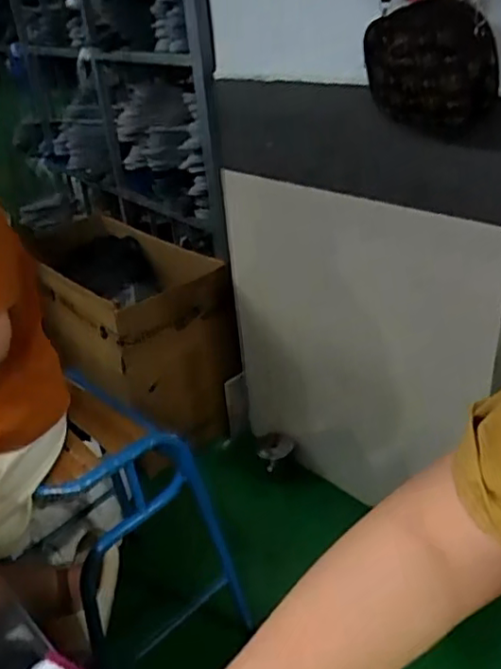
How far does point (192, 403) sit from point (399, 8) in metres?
1.144

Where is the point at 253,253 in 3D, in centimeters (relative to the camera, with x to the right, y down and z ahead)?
(0.7, -18.7, 143.7)

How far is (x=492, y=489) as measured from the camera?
31.2 centimetres

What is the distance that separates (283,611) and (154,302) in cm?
118.0

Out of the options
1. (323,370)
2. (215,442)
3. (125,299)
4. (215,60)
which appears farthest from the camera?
(125,299)

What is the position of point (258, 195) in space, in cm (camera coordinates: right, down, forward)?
(1.7, -30.5, 137.0)

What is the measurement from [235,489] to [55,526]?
50.8cm

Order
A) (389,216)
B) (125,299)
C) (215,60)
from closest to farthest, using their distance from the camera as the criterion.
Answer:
(215,60) < (389,216) < (125,299)

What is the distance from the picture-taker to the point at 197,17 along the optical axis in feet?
3.240

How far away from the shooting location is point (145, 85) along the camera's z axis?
2.127 meters

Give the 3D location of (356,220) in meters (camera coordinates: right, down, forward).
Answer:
(0.234, -0.252, 1.376)

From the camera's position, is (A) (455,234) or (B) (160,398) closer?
(A) (455,234)

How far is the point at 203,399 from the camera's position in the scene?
5.728ft

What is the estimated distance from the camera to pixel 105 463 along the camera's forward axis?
92.8cm

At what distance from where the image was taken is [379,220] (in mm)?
1397

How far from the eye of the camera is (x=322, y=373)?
1561 mm

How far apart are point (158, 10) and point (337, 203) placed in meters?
0.722

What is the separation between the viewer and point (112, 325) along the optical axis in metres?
1.662

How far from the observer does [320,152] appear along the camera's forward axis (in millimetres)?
1221

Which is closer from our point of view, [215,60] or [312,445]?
[215,60]

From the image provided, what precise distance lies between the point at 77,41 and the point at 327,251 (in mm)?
1433

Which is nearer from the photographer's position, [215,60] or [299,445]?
[215,60]

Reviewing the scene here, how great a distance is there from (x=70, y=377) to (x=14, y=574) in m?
0.370
